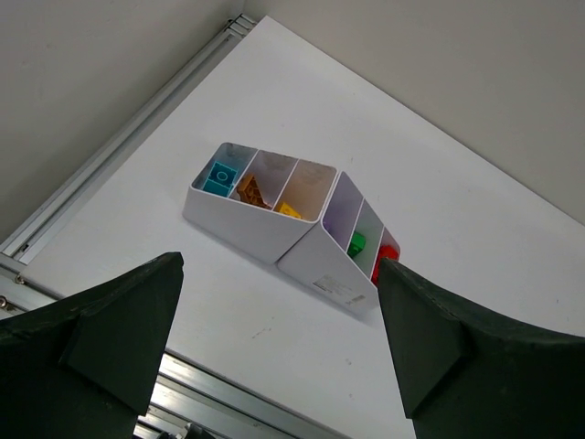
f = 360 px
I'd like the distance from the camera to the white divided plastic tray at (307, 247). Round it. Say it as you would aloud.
forty-two centimetres

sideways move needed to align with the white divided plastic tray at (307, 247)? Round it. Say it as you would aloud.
right by two centimetres

